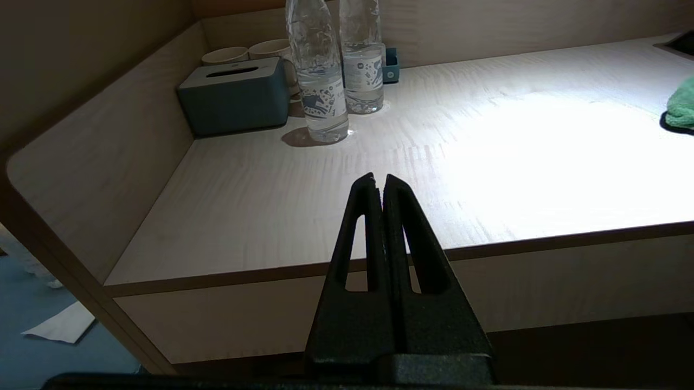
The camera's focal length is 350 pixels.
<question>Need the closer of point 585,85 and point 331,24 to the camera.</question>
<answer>point 331,24</answer>
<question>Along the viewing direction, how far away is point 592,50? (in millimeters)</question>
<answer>716</answer>
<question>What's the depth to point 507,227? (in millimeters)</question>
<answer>367</answer>
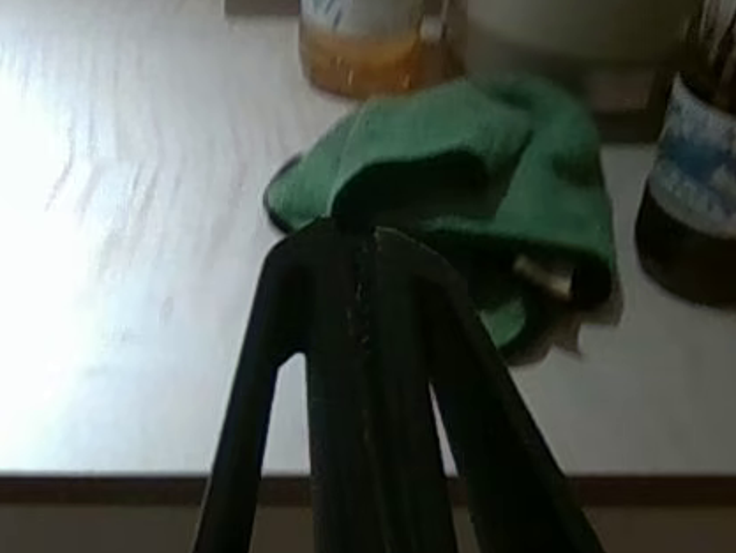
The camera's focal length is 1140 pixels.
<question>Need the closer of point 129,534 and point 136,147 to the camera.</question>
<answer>point 129,534</answer>
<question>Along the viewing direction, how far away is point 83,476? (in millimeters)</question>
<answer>412</answer>
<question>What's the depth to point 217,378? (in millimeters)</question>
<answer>453</answer>
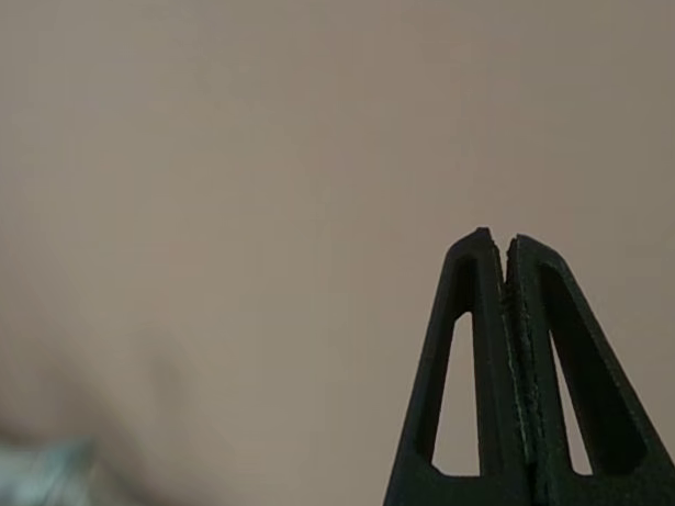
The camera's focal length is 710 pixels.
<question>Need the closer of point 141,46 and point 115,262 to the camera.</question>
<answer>point 141,46</answer>
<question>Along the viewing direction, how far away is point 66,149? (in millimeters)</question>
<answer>539</answer>
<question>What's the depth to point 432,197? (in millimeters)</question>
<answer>292</answer>
